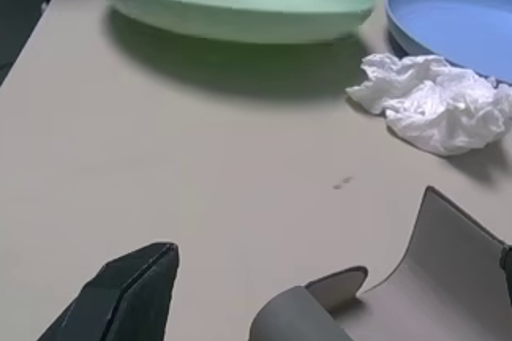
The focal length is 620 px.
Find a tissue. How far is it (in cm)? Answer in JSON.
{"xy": [443, 108], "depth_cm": 36.4}
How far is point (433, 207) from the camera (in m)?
0.249
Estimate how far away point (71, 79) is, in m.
0.351
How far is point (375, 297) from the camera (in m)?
0.265
